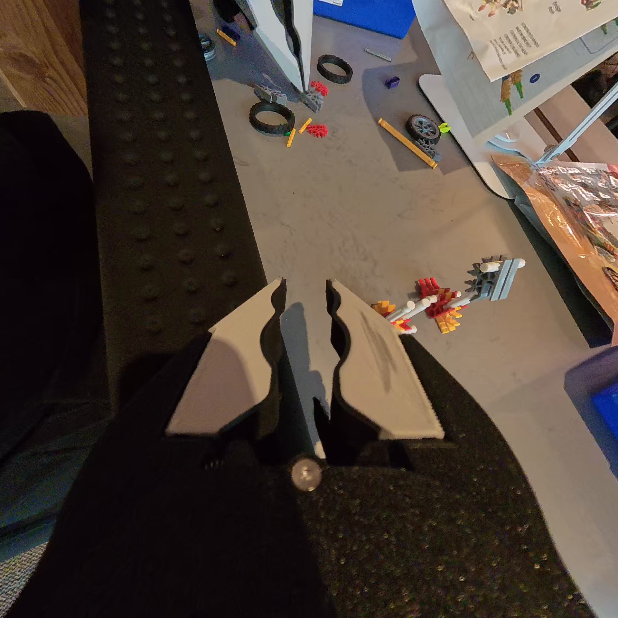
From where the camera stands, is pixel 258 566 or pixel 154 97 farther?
pixel 154 97

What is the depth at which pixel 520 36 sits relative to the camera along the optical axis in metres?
0.19

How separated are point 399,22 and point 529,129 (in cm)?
24.9

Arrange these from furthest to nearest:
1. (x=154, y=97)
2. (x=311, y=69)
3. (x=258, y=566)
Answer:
(x=311, y=69) → (x=154, y=97) → (x=258, y=566)

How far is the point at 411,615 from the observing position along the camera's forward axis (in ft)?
0.12

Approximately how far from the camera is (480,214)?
29.3cm

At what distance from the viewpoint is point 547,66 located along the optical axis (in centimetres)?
22.4

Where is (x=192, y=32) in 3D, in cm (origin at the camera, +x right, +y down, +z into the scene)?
(-11.3, -26.8, 25.1)

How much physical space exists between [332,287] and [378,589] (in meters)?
0.10

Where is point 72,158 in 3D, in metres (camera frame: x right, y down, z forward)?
(-0.204, -0.130, 0.224)

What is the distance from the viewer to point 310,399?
176 millimetres

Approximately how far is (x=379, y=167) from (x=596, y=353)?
0.29 meters

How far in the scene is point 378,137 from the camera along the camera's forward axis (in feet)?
0.98

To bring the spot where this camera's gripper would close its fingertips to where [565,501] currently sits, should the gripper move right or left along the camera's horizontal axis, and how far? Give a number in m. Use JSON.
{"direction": "right", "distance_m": 0.190}

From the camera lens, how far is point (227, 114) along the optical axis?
10.03 inches

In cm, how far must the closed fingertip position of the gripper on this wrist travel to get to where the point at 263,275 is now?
4.9

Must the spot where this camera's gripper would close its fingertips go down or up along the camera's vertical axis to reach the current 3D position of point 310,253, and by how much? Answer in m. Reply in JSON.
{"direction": "up", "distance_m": 0.032}

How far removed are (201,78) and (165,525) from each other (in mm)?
316

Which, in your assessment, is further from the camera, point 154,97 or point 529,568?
point 154,97

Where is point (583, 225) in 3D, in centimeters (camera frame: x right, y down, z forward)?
(33.5, -10.2, 31.7)

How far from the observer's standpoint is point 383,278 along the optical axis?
0.749 feet

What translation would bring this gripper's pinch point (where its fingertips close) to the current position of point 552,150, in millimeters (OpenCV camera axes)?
(305, -184, 173)

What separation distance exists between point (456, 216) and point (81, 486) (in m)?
0.34

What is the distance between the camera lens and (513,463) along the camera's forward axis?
0.189 ft

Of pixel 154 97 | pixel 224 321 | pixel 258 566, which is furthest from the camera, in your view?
pixel 154 97

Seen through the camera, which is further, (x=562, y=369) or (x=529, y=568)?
(x=562, y=369)

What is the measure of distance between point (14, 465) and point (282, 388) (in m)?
0.21
